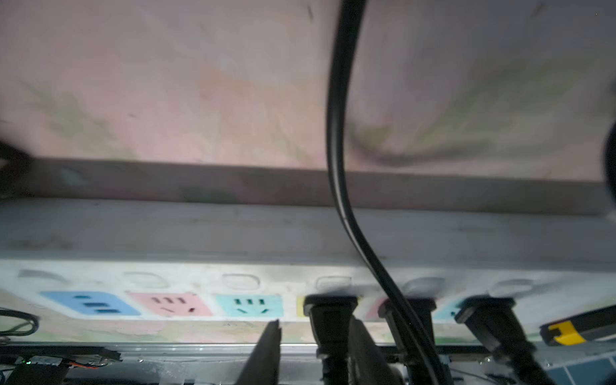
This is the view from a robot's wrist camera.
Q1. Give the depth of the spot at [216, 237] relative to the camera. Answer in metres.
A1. about 0.091 m

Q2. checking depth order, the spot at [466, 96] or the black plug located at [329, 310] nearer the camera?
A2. the spot at [466, 96]

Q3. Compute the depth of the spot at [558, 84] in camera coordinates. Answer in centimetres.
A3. about 7.3 cm

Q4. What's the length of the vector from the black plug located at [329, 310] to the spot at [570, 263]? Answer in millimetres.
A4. about 107 mm

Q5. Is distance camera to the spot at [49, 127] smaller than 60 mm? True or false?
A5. false

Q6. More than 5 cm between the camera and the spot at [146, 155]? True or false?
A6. true

